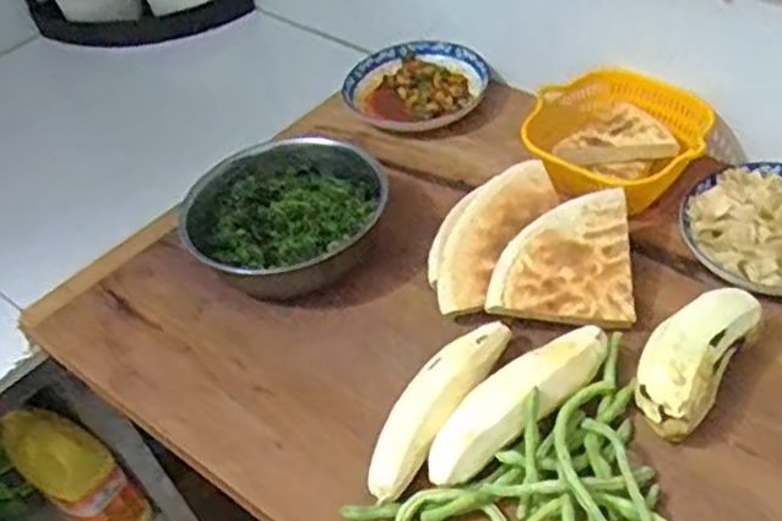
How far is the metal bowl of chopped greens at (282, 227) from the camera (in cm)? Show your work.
Opposite edges: (179, 206), (385, 206)
Actual size: about 21.1 cm
Apparent size = 385 - 179 = 206 px
Focal length: about 810 px
Distance = focal length * actual size / apparent size = 810 * 21.1 / 206 = 83.0 cm
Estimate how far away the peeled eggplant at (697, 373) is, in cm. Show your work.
Opposite edges: (741, 289), (653, 429)
Actual size: about 13.6 cm
Apparent size = sqrt((741 - 653)^2 + (429 - 289)^2) = 165 px
Distance = focal length * actual size / apparent size = 810 * 13.6 / 165 = 66.8 cm
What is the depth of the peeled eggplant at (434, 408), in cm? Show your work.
Opposite edges: (500, 321), (373, 497)
Actual size: about 18.2 cm
Apparent size = sqrt((500 - 373)^2 + (497 - 321)^2) = 217 px
Distance = focal length * actual size / apparent size = 810 * 18.2 / 217 = 67.9 cm
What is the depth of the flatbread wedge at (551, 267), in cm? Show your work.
Opposite edges: (485, 296), (634, 295)
Actual size: about 13.7 cm
Apparent size = sqrt((634 - 485)^2 + (296 - 295)^2) = 149 px
Distance = focal length * actual size / apparent size = 810 * 13.7 / 149 = 74.5 cm
